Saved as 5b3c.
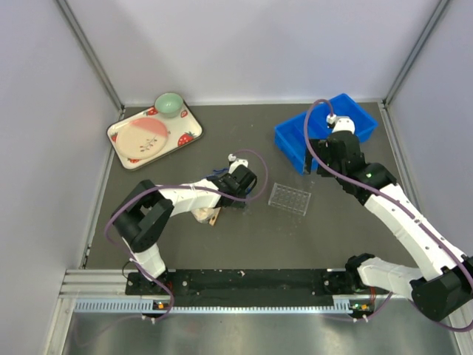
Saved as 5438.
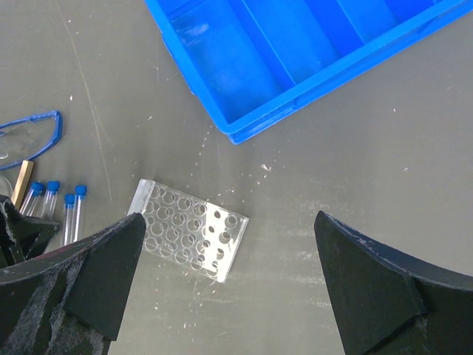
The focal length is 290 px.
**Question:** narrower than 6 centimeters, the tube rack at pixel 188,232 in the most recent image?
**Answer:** no

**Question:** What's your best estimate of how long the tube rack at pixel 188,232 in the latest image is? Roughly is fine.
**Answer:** 15 centimeters

